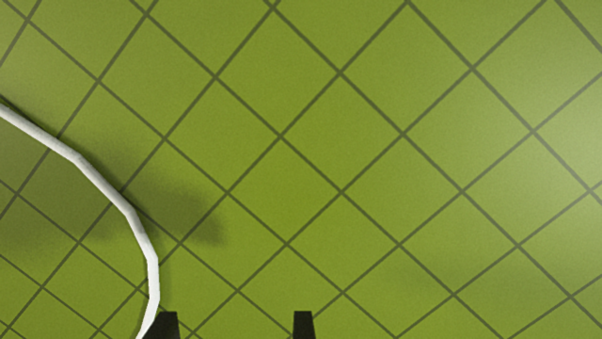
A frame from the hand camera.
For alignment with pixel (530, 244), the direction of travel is right.
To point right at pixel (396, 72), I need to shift 4.8 cm right and 6.8 cm up.
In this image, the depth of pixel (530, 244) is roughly 14.9 cm.
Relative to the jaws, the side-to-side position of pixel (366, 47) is 3.9 cm right.
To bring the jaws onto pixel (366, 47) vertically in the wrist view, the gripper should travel 7.6 cm up.
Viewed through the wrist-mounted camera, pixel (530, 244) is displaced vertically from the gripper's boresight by 0.9 cm up.
